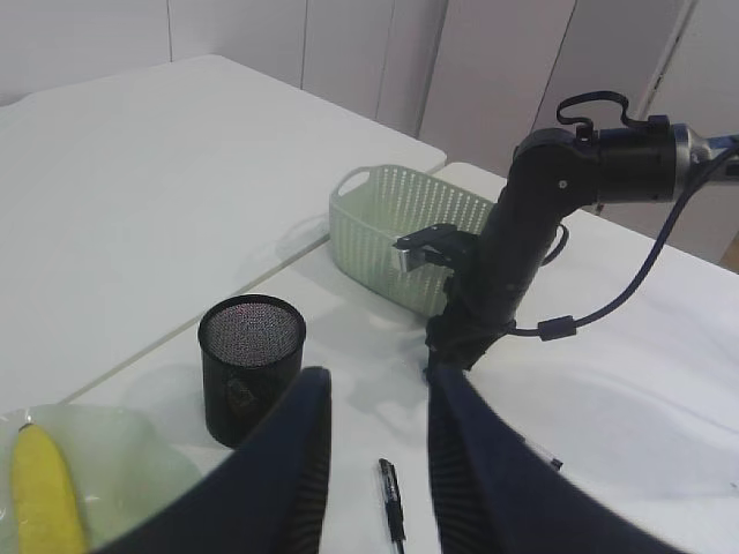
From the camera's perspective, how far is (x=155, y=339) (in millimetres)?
564

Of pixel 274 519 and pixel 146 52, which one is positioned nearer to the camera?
pixel 274 519

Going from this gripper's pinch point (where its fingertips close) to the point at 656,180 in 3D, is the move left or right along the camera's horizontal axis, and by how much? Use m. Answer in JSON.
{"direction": "right", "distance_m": 0.200}

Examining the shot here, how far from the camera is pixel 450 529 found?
0.097 meters

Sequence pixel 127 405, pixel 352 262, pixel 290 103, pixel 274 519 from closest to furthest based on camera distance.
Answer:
pixel 274 519 < pixel 127 405 < pixel 352 262 < pixel 290 103

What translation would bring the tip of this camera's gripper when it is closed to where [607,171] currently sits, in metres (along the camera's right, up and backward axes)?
(0.168, 0.094, -0.289)

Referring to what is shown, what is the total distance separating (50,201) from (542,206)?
0.611 metres

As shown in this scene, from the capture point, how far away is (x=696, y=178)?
1.303 ft

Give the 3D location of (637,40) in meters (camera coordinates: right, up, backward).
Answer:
(0.835, 0.677, -1.788)

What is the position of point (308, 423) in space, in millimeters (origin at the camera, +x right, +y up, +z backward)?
(-10, -27, -92)

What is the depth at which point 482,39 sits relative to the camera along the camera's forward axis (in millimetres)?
2031

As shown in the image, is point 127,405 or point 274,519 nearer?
point 274,519

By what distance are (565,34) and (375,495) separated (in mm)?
1820

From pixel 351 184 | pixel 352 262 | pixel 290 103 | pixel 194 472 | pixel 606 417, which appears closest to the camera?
pixel 194 472

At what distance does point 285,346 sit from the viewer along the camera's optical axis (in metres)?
0.485

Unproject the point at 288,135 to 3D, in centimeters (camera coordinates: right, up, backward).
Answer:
(-14.0, 21.0, -97.3)

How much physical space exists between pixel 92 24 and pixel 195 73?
7.78 inches

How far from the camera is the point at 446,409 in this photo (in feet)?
0.321

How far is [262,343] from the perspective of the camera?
50.1 centimetres

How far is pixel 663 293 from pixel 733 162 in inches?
15.38

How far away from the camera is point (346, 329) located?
613 mm

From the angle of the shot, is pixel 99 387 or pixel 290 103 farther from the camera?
pixel 290 103

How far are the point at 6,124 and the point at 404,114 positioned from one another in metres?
1.515

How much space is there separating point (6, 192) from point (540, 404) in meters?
0.691

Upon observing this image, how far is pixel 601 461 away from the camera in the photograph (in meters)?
0.520

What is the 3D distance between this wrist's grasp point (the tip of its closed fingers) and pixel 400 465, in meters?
0.395

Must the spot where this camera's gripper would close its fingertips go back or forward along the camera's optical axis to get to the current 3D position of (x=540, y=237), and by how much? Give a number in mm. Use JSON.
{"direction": "forward", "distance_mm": 331}
